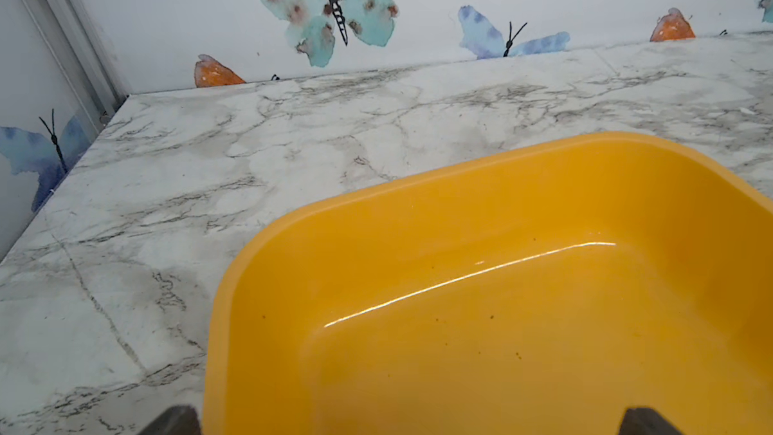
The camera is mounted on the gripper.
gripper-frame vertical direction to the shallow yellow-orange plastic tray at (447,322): Down
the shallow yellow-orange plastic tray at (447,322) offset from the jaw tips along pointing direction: 0.11 m
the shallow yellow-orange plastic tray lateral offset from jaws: Right 0.02 m
